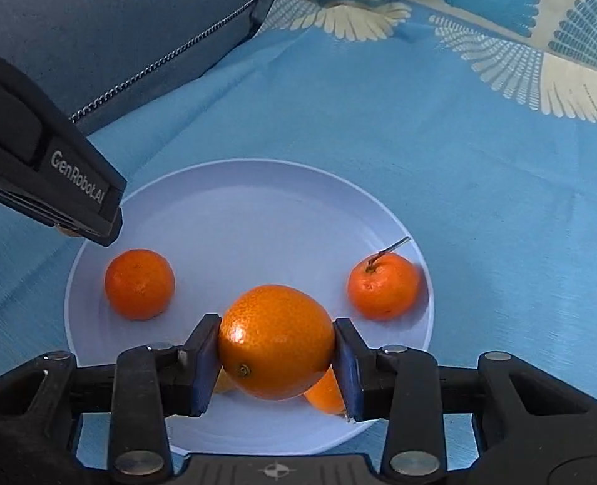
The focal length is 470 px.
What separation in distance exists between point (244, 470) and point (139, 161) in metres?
0.309

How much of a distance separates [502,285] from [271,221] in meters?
0.156

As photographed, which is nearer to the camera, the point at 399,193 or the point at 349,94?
the point at 399,193

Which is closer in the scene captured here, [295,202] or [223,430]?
[223,430]

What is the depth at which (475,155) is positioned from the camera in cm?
36.7

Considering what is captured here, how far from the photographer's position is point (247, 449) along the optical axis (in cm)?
20.0

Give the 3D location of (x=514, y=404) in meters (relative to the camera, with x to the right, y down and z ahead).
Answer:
(0.038, 0.029, 0.073)

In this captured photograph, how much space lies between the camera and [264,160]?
1.013 feet

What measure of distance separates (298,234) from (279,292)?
16.1 cm

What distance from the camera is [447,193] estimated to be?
1.110ft

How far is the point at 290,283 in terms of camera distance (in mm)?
270

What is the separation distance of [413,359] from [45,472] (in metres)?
0.073

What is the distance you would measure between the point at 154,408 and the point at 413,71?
44.9cm

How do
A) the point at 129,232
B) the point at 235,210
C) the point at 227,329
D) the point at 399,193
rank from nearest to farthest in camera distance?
the point at 227,329, the point at 129,232, the point at 235,210, the point at 399,193

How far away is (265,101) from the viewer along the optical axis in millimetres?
396

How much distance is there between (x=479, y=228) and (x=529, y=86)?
0.233 meters

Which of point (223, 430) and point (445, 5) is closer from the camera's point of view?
point (223, 430)

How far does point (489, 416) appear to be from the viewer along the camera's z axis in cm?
7.9

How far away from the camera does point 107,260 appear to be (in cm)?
26.0

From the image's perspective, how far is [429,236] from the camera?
0.310 metres

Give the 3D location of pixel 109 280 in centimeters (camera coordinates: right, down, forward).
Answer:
(-10.2, 2.1, 23.9)

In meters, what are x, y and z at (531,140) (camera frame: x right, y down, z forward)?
(0.214, -0.090, 0.384)

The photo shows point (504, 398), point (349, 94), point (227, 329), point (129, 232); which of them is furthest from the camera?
point (349, 94)
